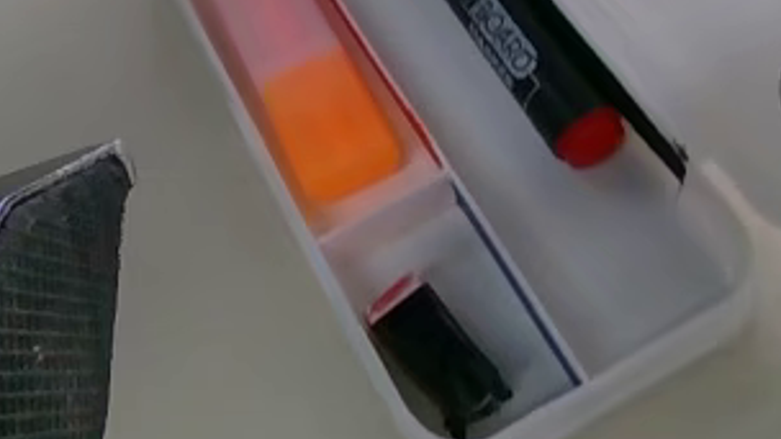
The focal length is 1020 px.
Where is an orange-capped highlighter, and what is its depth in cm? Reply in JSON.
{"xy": [327, 129], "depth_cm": 25.1}
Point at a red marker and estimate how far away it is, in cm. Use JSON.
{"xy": [579, 127], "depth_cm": 24.3}
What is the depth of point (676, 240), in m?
0.242
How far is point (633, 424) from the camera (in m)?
0.220
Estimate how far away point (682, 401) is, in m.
0.222
